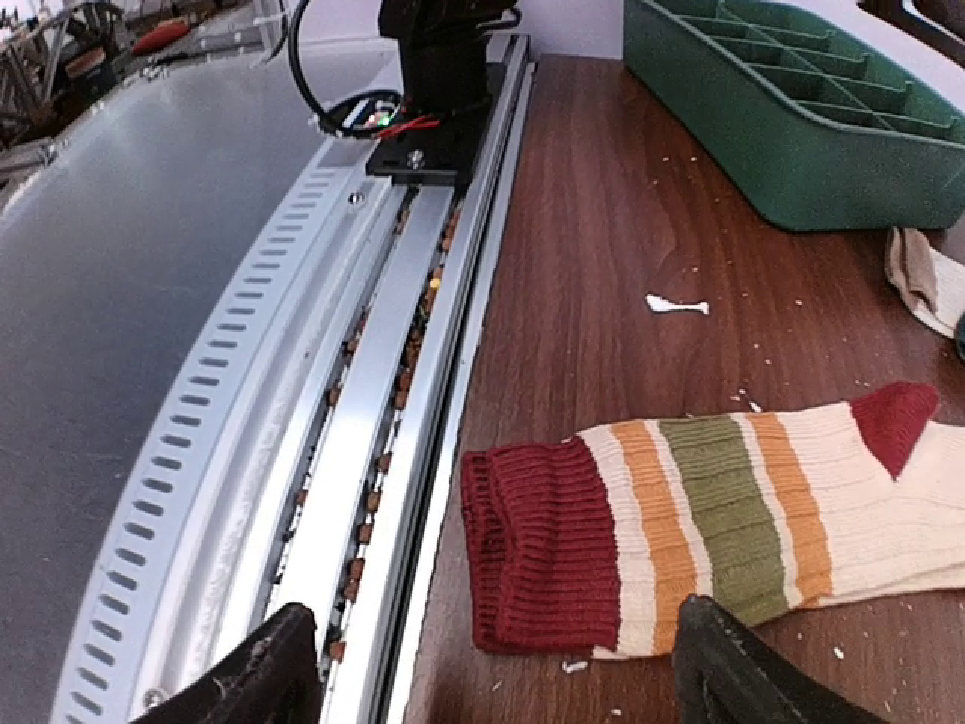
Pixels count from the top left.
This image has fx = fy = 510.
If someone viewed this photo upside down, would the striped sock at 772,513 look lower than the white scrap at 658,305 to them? no
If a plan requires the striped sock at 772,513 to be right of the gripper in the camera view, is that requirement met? yes
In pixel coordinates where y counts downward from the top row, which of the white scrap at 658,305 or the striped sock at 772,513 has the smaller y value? the white scrap
